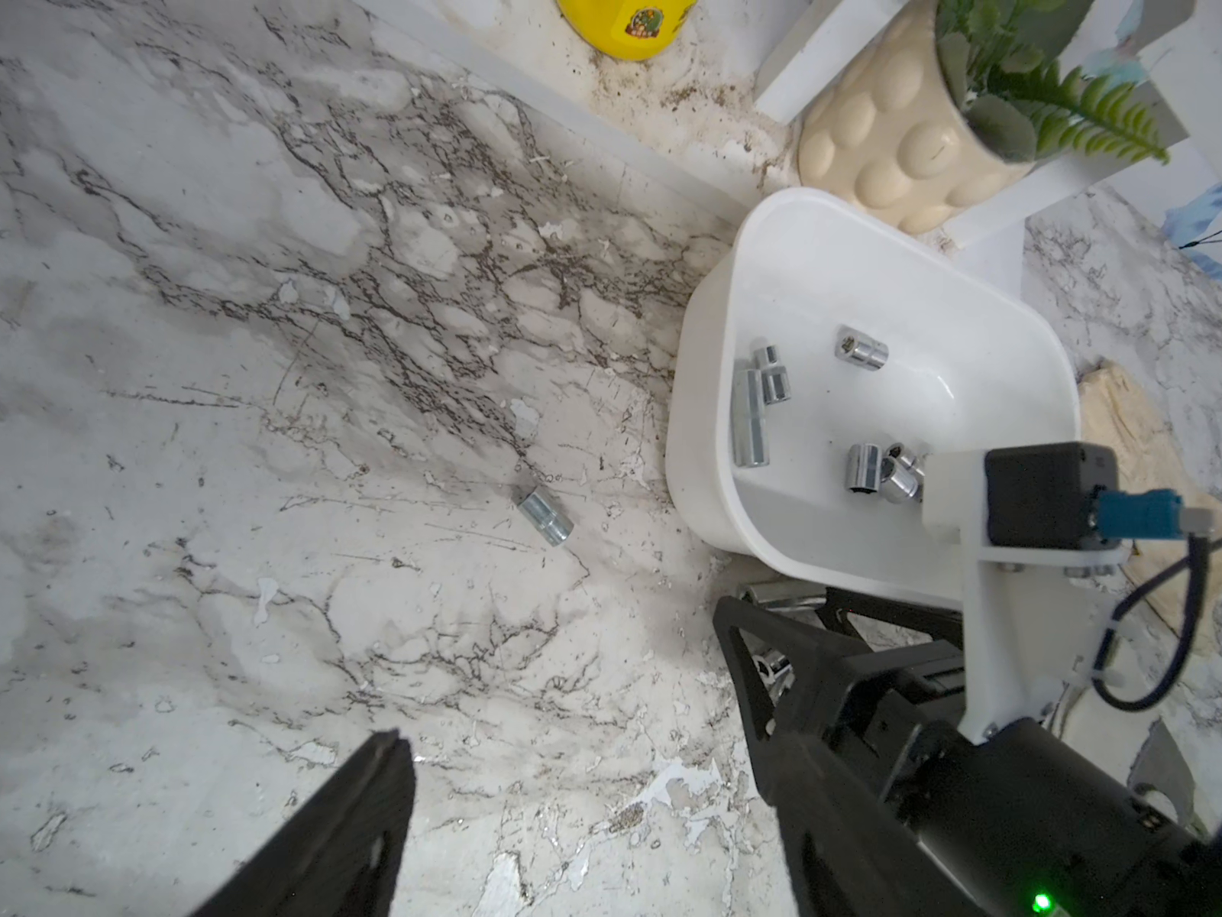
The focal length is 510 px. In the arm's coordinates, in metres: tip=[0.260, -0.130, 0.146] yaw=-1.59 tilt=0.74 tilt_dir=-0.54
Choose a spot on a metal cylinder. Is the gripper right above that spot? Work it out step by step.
Metal cylinder: at (546, 517)
Where the gripper would land: (460, 643)
Gap right in the picture ≈ 0.034 m
Gap up in the picture ≈ 0.050 m
Picture right, in the arm's axes = (cos(yaw), sin(yaw)) = (cos(-1.59), sin(-1.59)) = (-0.019, -1.000)
Picture up, in the arm's axes = (-sin(yaw), cos(yaw)) = (1.000, -0.019)
Move = gap right × picture right + gap up × picture up = 0.034 × (-0.019, -1.000) + 0.050 × (1.000, -0.019) = (0.049, -0.035) m
New position = tip + move = (0.260, -0.130) + (0.049, -0.035) = (0.309, -0.165) m
Length of the move = √(0.049² + (-0.035)²) = 0.060 m
Lined up (within 0.02 m)? 0.060 ≥ 0.02, so no
